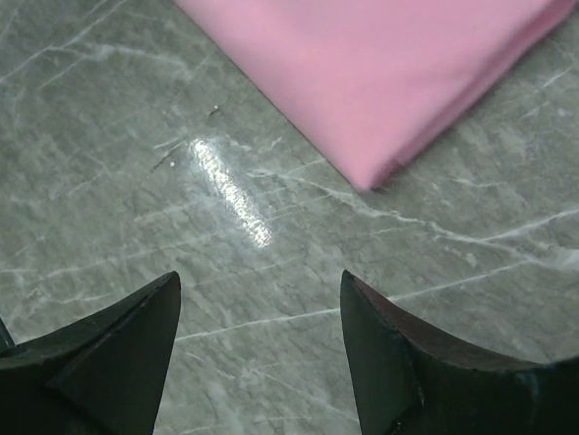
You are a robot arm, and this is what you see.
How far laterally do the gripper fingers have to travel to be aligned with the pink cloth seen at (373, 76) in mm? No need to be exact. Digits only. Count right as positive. +66
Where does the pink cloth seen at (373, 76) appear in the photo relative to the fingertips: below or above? above
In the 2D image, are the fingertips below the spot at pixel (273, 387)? no
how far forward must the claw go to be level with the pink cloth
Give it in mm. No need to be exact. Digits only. 145
